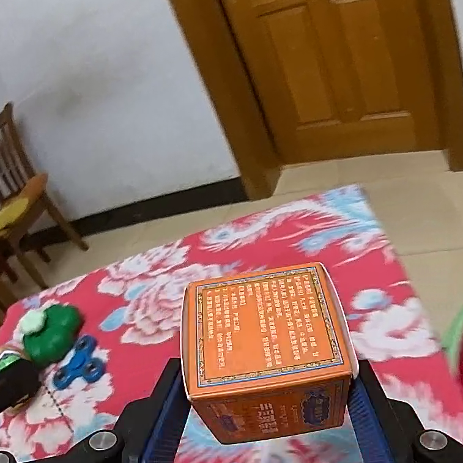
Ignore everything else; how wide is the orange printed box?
Around 1.9 inches across.
